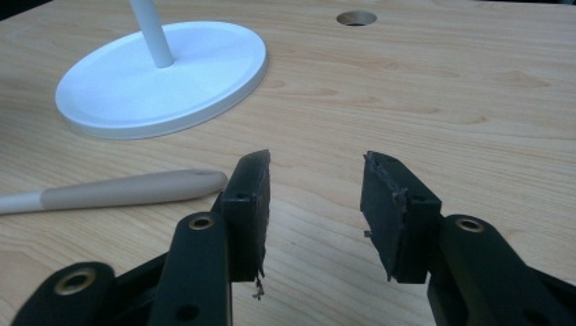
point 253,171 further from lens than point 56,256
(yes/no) No.
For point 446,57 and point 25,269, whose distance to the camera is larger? Point 446,57.
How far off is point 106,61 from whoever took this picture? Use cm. 32.6 cm.
